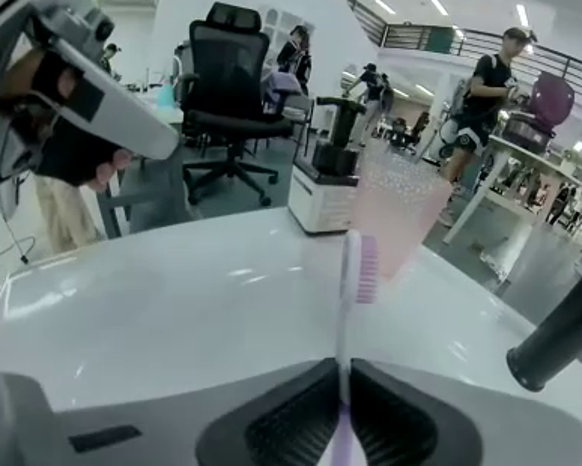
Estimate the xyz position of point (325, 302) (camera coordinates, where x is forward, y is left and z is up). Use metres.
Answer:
(0.173, -0.026, -0.056)

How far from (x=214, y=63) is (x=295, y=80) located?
32.31 inches

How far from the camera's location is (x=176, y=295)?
0.17 m

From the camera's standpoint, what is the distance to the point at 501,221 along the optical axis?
1993mm

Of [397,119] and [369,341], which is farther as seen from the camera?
[397,119]

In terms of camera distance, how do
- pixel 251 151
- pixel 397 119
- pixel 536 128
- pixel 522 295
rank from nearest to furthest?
pixel 536 128
pixel 522 295
pixel 251 151
pixel 397 119

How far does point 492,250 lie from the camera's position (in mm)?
1314

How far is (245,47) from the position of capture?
1275 millimetres

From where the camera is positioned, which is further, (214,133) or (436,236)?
(436,236)

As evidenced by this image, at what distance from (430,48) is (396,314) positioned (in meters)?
7.27

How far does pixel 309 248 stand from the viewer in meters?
0.23

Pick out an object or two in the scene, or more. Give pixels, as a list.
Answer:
- purple toothbrush (358,269)

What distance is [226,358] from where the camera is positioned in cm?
13.2

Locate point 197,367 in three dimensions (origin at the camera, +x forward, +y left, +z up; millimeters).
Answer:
(125, 60, -80)

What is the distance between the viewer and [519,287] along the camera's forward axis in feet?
3.11

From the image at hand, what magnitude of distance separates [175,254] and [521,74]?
6.24 metres

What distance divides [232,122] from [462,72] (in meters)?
5.97

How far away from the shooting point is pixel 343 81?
13.539 ft
